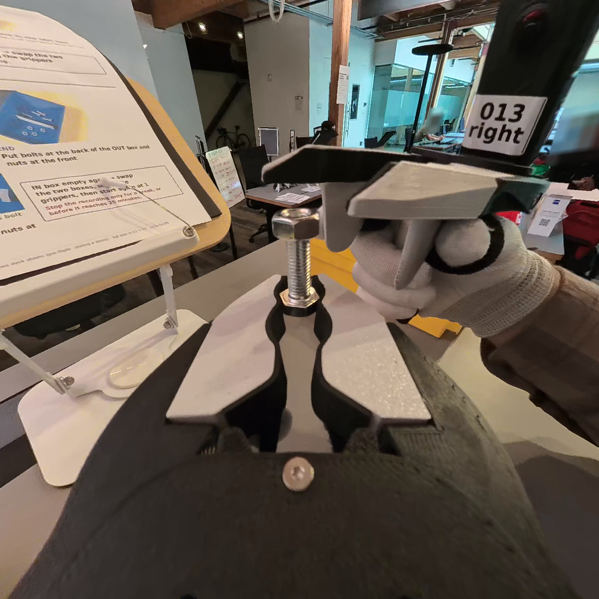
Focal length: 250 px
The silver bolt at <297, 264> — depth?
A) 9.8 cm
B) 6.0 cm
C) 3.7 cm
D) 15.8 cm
A)

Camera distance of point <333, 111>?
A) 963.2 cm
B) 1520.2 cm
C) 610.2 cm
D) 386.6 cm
D)

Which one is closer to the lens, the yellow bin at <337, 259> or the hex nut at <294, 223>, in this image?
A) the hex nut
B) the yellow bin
A)

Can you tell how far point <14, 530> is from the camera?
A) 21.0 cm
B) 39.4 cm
A)

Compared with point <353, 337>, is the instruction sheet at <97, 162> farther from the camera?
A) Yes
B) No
A)

